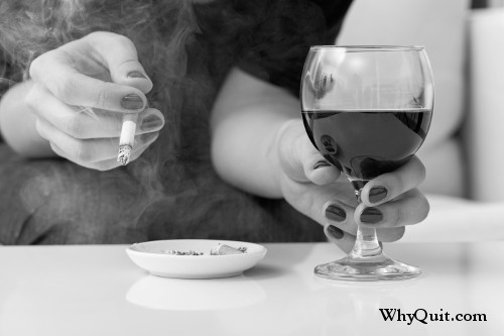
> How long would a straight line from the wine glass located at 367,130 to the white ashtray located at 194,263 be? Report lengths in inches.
5.7 in
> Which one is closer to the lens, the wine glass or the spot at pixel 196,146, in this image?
The wine glass
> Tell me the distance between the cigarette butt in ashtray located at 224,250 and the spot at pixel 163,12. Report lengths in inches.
15.2 in
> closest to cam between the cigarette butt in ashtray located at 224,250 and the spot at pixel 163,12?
The cigarette butt in ashtray located at 224,250
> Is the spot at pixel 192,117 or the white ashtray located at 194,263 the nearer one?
The white ashtray located at 194,263
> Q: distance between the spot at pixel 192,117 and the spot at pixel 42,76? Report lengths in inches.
7.5 in
